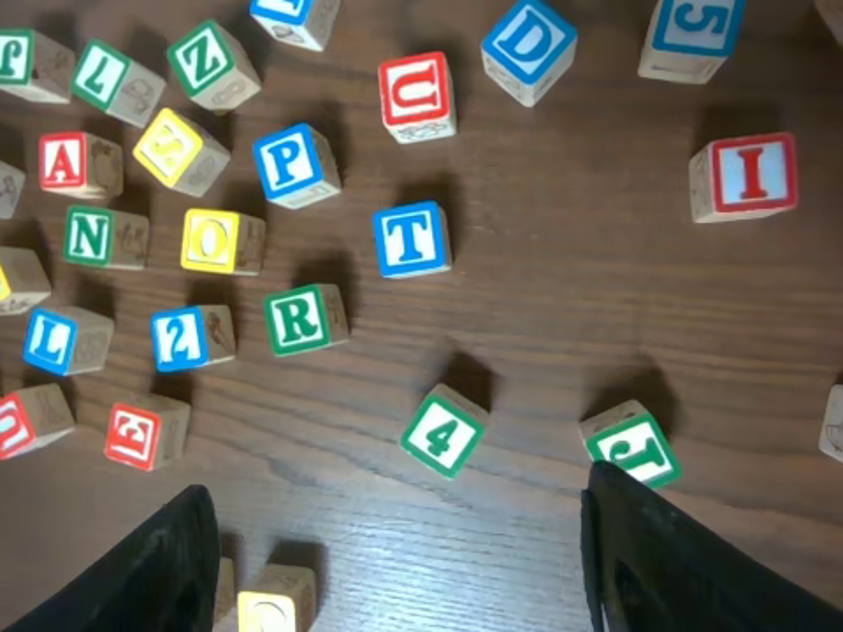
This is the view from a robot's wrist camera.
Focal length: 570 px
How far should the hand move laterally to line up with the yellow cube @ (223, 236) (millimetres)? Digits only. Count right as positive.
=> -80
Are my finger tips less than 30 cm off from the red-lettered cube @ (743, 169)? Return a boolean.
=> true
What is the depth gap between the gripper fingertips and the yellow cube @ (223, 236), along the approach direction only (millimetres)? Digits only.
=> 197
